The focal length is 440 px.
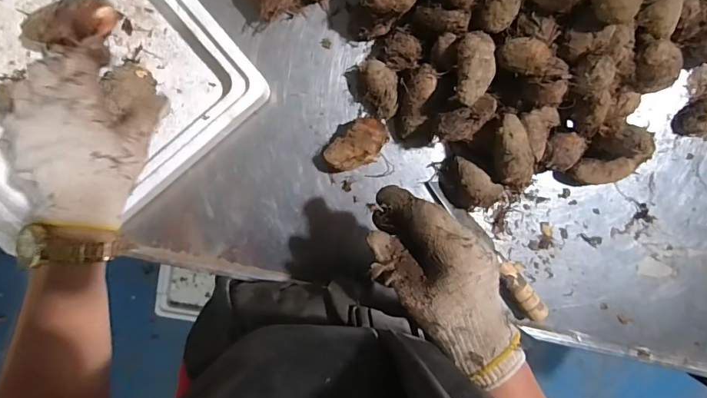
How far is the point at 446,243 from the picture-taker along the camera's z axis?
33.7 centimetres

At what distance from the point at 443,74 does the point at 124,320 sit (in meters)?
1.21

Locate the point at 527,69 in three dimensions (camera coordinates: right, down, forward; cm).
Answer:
(15.8, -11.8, 38.9)

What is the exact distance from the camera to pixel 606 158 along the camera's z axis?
47.2 cm

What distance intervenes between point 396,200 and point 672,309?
0.42m

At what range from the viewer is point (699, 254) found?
20.60 inches

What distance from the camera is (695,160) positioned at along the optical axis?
514 mm

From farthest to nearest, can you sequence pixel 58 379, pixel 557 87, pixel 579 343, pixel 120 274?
1. pixel 120 274
2. pixel 579 343
3. pixel 557 87
4. pixel 58 379

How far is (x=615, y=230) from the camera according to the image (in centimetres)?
51.9

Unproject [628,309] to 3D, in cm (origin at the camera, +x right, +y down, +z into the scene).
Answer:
(34.2, 13.6, 52.9)

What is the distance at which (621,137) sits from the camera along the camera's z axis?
44.9cm

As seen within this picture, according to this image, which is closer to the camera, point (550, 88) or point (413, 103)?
point (550, 88)

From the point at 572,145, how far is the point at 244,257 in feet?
1.27

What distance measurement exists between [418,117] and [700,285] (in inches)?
16.54

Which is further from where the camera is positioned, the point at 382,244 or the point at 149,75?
the point at 149,75

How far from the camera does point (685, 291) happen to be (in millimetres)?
531

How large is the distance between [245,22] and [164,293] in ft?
3.21

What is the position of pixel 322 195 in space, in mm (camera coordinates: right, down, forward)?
(-35, -4, 500)

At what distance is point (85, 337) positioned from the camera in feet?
1.14

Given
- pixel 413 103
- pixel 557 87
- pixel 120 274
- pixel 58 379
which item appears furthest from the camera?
pixel 120 274

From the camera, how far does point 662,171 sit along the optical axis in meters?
0.52

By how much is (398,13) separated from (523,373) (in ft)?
1.12
